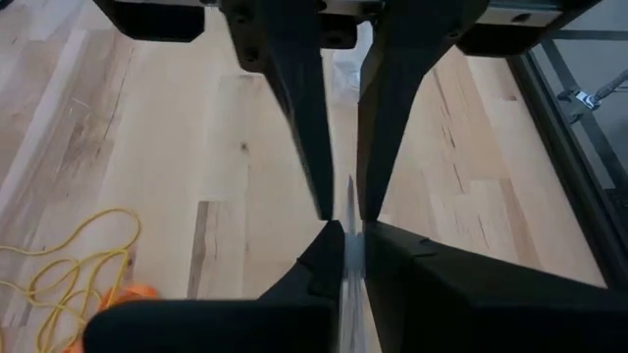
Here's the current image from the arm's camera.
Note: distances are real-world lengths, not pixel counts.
[INFO] point <340, 188> / point <493, 162> distance: 16.4 cm
[INFO] point <493, 162> camera depth: 32.8 cm
[INFO] point <404, 210> to point <605, 81> dist: 169.9 cm
[INFO] sensor-to-point <340, 188> distance: 30.4 cm
[INFO] measured distance point <574, 229> to point <140, 93>: 46.0 cm
[INFO] point <404, 210> camera range: 29.7 cm
[INFO] nearest pick (point <574, 229>, point <140, 93>): Point <574, 229>
[INFO] nearer of point <605, 81> and point <27, 266>: Point <27, 266>
